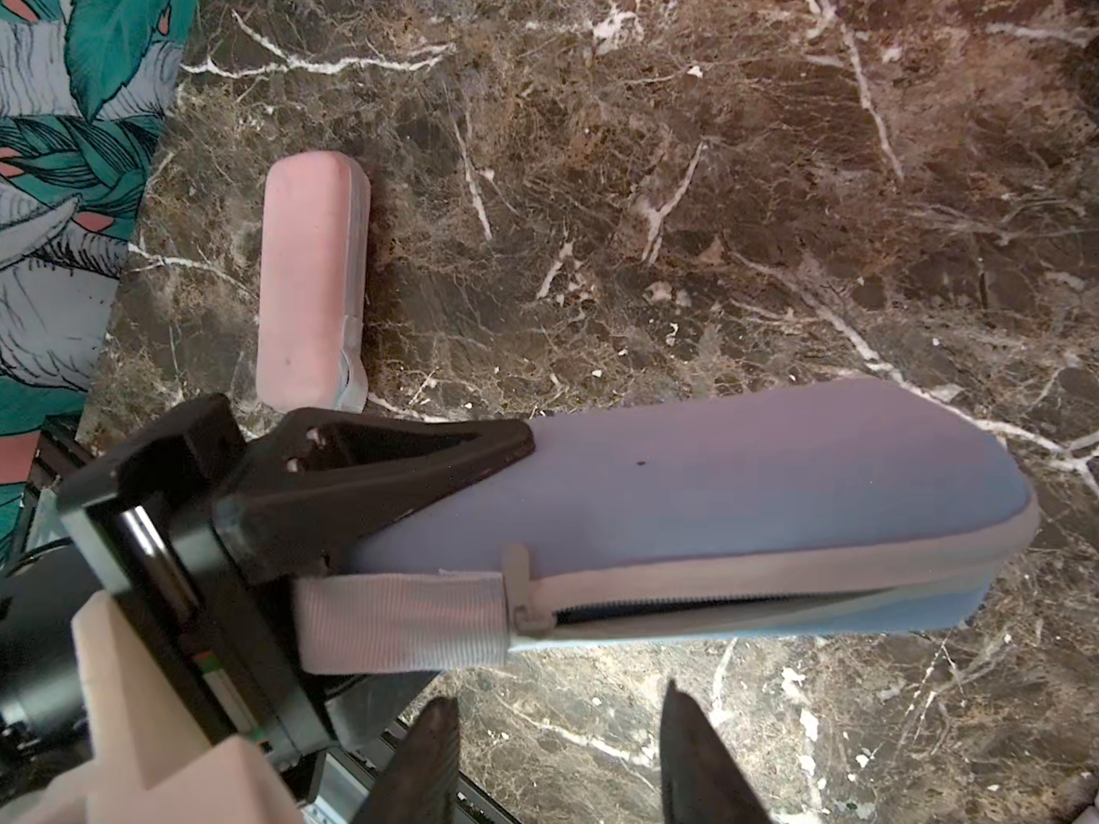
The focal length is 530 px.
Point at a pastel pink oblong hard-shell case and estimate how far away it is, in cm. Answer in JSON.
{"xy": [309, 371], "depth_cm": 36.0}
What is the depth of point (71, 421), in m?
0.564
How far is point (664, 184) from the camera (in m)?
0.321
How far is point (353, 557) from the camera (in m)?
0.134
